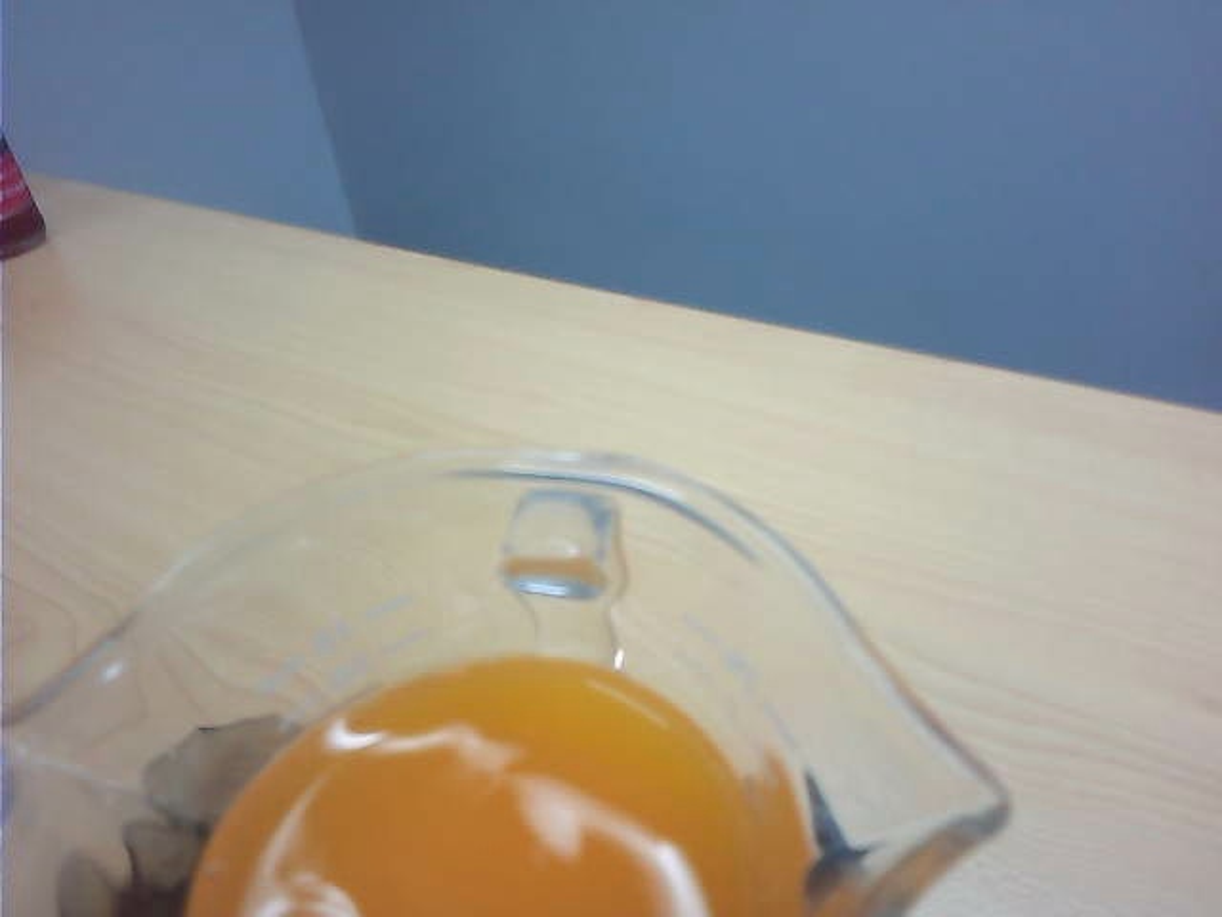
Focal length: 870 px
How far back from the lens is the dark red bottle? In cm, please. ~74.6cm
